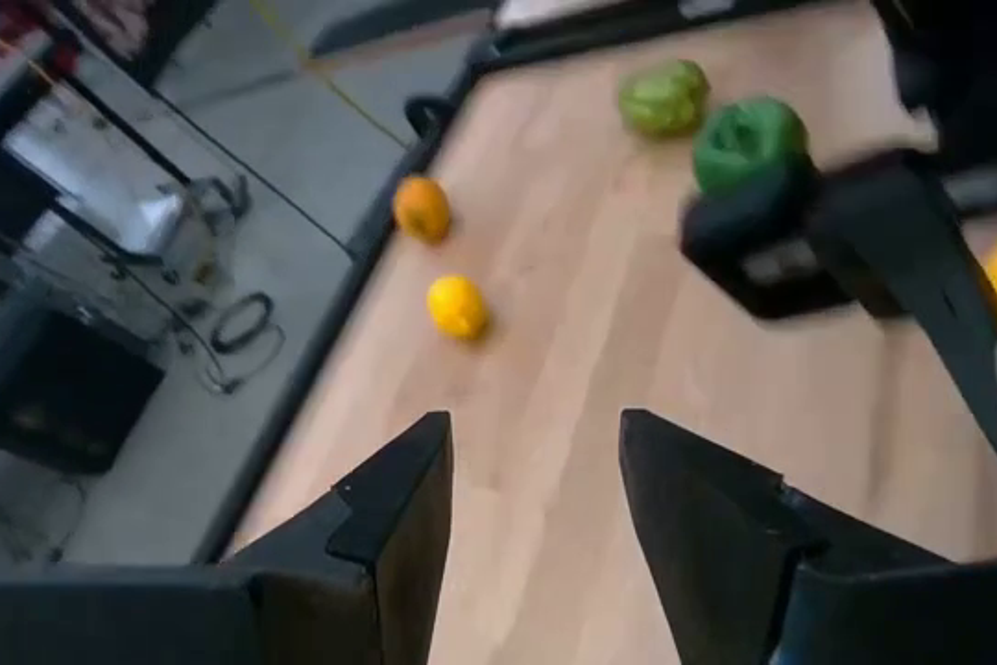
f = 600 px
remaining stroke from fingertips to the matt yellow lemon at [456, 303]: 415 mm.
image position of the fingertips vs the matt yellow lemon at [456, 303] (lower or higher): Lower.
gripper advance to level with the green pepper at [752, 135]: 359 mm.
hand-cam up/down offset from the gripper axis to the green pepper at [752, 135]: Up: 47 mm.
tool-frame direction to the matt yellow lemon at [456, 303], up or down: Down.
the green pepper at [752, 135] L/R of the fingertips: Right.
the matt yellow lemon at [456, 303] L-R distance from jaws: Left: 28 mm.
